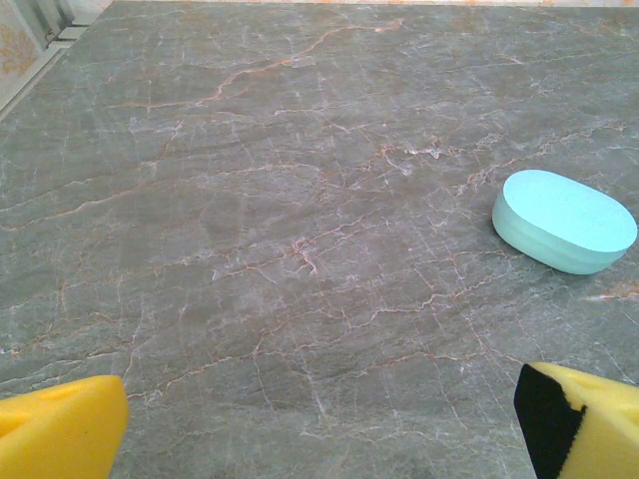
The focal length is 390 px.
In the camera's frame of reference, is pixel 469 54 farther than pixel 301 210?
Yes

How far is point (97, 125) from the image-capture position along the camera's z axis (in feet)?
0.883

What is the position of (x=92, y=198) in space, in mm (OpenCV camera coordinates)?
(-129, -25, 226)

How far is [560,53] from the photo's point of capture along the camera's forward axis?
1.026ft

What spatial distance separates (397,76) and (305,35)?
3.91 inches

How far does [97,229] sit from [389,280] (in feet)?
0.518

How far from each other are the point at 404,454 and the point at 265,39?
1.077 feet

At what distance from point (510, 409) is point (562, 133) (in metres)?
0.189

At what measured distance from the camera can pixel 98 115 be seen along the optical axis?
0.276 metres

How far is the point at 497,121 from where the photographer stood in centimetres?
26.1

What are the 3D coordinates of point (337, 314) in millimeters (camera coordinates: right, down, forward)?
(11, 34, 178)

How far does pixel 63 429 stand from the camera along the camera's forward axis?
6.9cm

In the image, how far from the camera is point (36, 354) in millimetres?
170

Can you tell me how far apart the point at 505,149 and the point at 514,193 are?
70mm

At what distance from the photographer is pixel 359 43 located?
0.329 metres

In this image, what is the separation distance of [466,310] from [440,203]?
66 mm

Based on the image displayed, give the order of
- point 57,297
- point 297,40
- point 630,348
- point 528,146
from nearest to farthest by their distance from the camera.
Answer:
point 630,348
point 57,297
point 528,146
point 297,40

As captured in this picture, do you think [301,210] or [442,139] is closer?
[301,210]

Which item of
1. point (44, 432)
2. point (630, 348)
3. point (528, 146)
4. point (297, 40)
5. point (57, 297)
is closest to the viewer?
point (44, 432)

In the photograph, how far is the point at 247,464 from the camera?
14.2cm

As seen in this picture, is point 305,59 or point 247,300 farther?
point 305,59

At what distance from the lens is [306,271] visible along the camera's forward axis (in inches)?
7.58

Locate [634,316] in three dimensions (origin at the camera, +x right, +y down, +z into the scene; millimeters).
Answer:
(143, 34, 174)
